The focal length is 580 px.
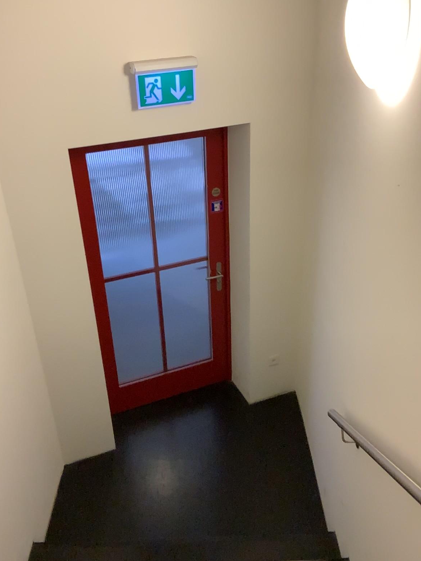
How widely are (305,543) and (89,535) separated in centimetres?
118

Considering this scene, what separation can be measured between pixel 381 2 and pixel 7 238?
2.04m

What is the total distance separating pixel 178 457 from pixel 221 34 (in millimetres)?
2639

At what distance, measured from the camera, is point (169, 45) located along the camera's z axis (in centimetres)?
290

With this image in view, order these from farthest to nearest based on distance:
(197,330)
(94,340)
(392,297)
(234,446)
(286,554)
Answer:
(197,330)
(234,446)
(94,340)
(286,554)
(392,297)

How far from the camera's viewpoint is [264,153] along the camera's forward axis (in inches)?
133

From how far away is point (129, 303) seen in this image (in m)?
3.96

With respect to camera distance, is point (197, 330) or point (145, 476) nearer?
point (145, 476)

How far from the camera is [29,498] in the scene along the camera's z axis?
10.2ft

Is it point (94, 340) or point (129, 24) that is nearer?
point (129, 24)

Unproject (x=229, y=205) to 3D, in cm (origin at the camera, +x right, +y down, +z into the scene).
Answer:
(13, -49, 381)

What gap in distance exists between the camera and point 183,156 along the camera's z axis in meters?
3.63

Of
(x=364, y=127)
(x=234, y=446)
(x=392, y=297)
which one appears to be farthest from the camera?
(x=234, y=446)

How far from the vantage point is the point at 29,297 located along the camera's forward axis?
3.18 m

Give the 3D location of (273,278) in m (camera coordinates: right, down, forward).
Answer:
(0.41, -0.01, 3.81)

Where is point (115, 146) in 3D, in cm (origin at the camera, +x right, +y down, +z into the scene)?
(-49, -70, 302)

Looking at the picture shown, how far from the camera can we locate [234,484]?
366 cm

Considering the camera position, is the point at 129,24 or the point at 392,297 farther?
the point at 129,24

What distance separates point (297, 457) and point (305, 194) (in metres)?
1.74

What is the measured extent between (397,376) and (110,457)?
8.25 ft

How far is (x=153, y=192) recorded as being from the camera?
12.0 ft

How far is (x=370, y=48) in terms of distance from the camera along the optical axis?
1.79 metres

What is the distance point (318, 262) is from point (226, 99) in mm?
1040
